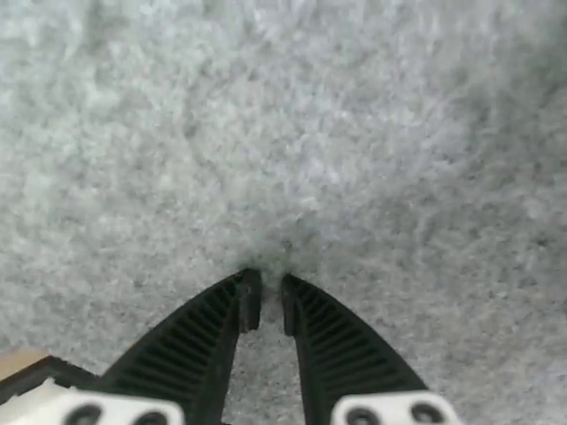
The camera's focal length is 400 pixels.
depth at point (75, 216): 10.4 cm.
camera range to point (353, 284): 11.3 cm.
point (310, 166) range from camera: 9.8 cm.
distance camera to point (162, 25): 8.5 cm.
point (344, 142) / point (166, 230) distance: 5.1 cm.
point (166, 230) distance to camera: 10.6 cm.
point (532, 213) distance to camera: 10.4 cm.
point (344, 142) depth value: 9.6 cm.
